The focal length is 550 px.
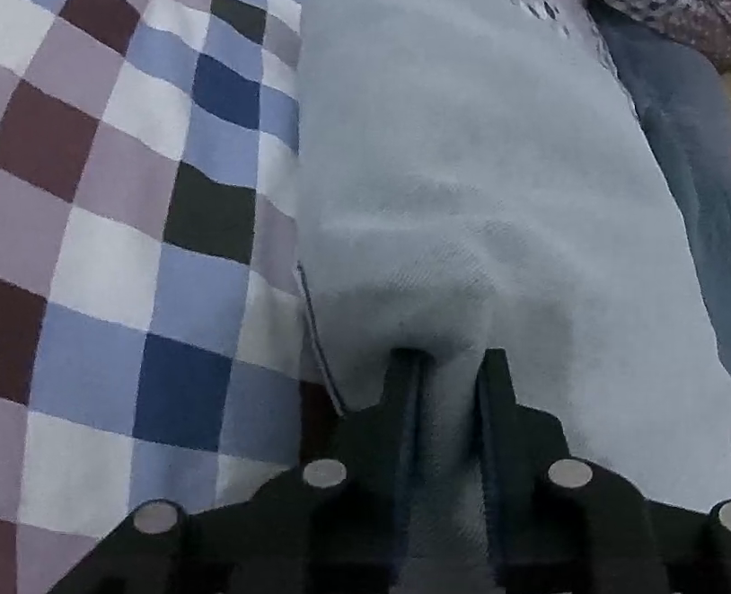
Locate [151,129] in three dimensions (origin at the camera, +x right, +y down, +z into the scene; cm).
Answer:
(-5.8, -4.2, 13.8)

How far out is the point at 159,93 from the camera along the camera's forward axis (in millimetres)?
143

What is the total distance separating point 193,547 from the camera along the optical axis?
6.9cm

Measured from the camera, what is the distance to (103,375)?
109 millimetres

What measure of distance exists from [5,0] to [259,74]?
0.298ft

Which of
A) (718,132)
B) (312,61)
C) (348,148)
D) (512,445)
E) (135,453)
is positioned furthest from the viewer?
(718,132)

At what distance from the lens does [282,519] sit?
72mm

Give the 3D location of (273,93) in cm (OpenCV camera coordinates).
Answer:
(-3.2, -6.7, 17.9)

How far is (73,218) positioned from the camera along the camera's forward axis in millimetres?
114

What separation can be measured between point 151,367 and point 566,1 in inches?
33.67

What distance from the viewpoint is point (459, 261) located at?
0.116 meters

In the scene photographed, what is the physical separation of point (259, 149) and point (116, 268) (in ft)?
0.211

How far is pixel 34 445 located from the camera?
0.303 ft

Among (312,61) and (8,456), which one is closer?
(8,456)

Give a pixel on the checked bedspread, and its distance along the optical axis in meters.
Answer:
(7,106), 0.107 meters

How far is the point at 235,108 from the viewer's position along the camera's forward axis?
0.163 meters

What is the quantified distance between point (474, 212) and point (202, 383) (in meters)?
0.076
